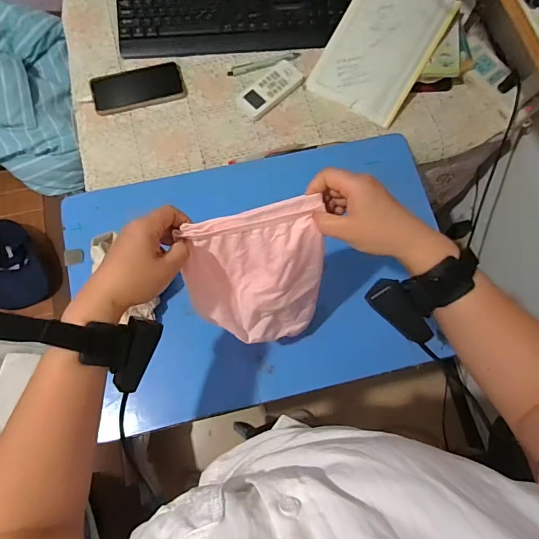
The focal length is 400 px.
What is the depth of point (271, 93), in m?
0.741
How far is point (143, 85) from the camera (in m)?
0.739
